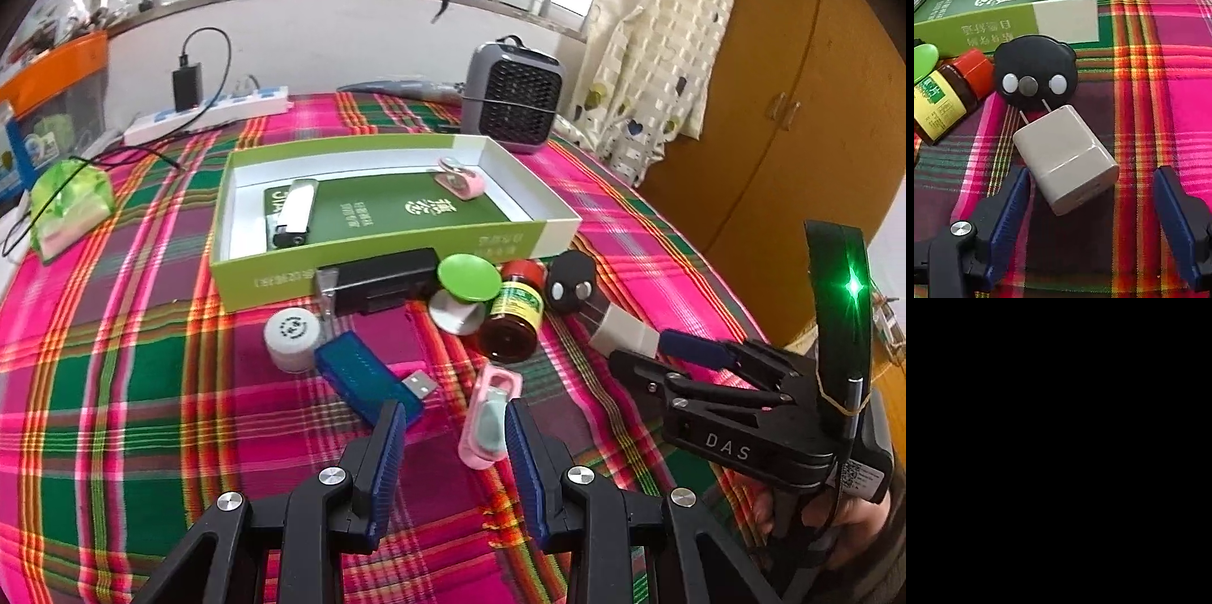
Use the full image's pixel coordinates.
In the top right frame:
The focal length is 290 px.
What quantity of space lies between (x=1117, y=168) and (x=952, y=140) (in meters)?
0.095

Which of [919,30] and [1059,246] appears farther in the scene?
[919,30]

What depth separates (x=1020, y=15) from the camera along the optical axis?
15.6cm

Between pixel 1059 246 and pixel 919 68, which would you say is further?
pixel 919 68

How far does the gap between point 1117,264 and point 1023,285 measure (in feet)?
0.133

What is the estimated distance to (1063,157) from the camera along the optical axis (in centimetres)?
11.8

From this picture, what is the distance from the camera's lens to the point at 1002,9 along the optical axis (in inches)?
5.98

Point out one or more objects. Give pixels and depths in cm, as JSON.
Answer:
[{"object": "white wall charger", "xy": [1066, 159], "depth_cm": 11.7}, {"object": "black round plug", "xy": [1035, 75], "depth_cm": 14.3}, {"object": "brown bottle", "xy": [945, 96], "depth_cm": 13.6}]

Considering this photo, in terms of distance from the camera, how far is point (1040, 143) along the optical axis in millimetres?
123

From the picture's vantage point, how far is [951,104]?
13.9 cm

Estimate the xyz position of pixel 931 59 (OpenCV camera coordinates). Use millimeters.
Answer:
(-78, -49, 149)

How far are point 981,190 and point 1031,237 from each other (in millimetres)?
36

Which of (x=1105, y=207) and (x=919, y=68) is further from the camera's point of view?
(x=919, y=68)

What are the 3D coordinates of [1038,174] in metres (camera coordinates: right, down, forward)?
(-0.010, 0.011, 0.116)

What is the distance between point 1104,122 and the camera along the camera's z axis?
14.6 cm

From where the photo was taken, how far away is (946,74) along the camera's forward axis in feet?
0.455

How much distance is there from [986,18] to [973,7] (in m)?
0.079

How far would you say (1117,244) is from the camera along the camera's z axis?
0.116 m
